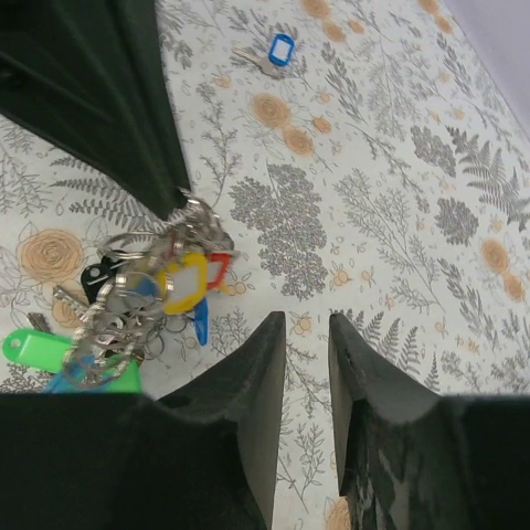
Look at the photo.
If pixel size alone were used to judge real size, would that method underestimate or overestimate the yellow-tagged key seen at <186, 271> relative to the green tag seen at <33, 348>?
overestimate
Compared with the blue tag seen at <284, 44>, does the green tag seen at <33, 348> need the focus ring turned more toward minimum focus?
yes
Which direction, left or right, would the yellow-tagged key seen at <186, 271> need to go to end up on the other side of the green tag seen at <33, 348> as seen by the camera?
left
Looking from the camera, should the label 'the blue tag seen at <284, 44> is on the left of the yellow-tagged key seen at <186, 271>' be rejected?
yes
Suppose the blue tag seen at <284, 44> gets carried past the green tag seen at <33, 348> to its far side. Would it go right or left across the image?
left
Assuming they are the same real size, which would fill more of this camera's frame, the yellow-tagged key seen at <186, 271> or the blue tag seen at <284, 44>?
the yellow-tagged key
